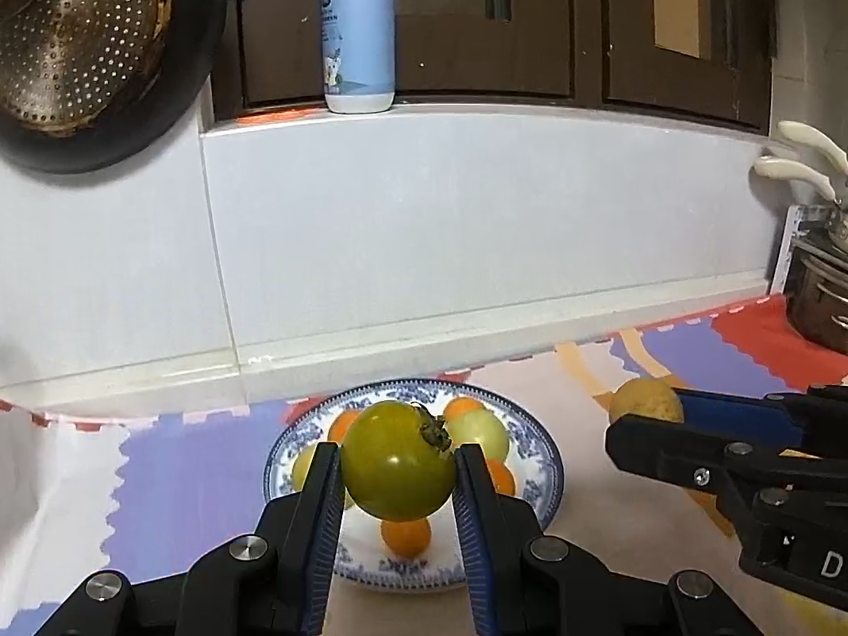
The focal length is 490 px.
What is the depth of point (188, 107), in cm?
31.0
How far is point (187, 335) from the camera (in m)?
0.397
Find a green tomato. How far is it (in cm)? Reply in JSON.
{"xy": [395, 460], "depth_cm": 10.5}
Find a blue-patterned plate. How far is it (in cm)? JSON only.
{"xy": [542, 440], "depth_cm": 36.3}
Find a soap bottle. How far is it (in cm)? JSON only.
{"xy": [358, 25], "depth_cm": 32.3}
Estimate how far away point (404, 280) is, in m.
0.431
